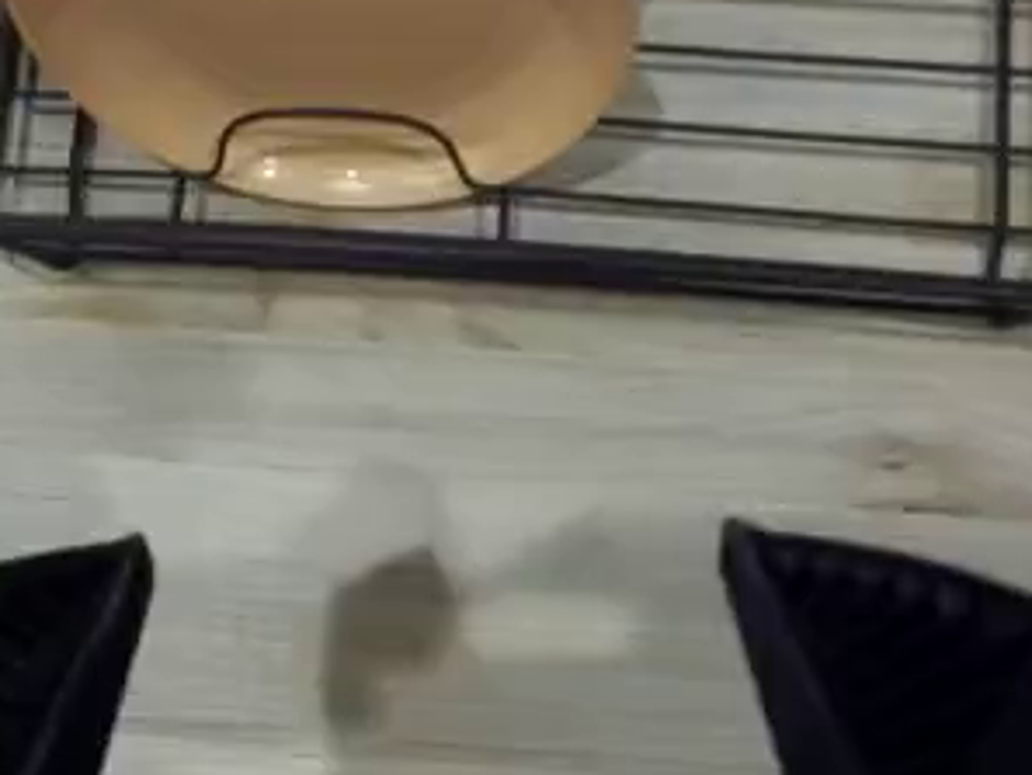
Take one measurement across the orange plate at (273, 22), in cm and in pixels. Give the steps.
Physical size ≈ 17.2 cm
Edges: (19, 22), (634, 22)
Size in the image = 634 − 19 = 615 px
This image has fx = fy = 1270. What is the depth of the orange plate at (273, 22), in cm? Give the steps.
Depth = focal length × physical size ÷ size in the image = 1270 × 17.2 ÷ 615 = 35.5 cm
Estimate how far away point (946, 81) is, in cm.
42.7
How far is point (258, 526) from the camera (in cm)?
41.9
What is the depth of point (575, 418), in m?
0.42
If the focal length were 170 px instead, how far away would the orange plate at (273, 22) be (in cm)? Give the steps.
Depth = focal length × physical size ÷ size in the image = 170 × 17.2 ÷ 615 = 4.8 cm
